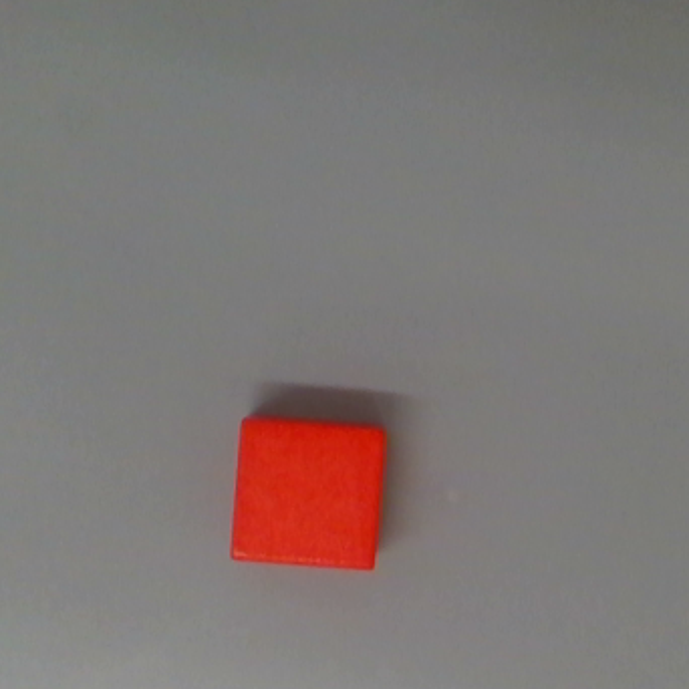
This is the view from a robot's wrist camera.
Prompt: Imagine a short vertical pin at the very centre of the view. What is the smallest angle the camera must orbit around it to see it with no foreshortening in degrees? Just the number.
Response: 88

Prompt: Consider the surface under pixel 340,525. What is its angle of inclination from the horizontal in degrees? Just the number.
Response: 2

